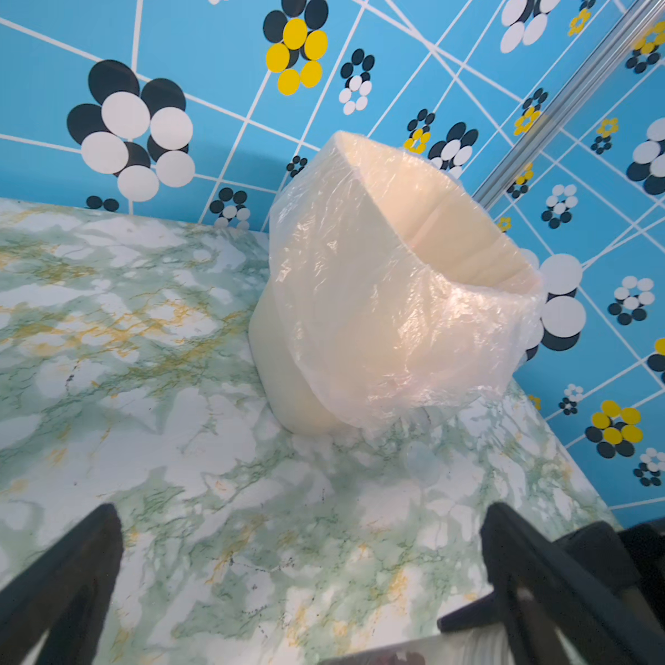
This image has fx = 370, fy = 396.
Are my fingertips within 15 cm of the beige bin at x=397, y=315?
nope
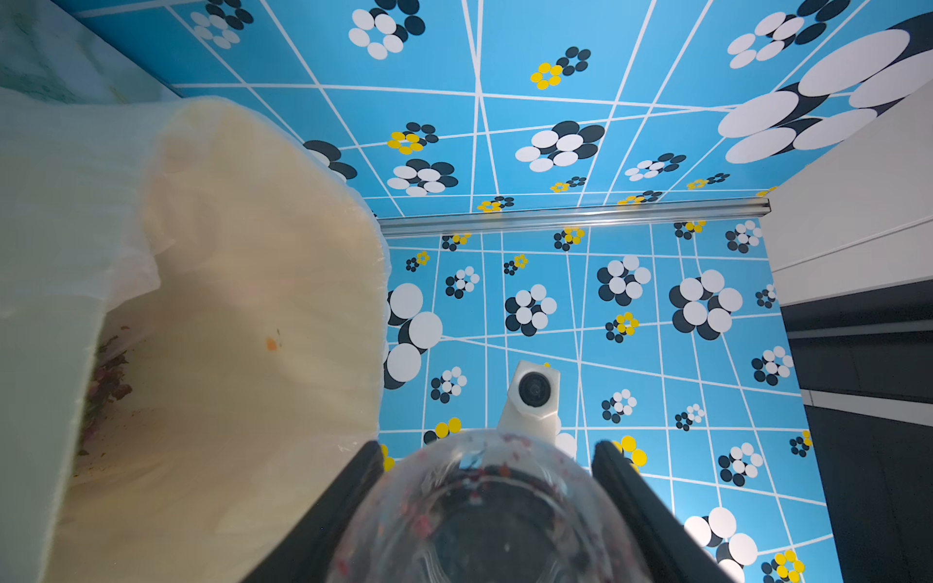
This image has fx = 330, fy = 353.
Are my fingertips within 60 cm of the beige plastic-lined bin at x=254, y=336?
yep
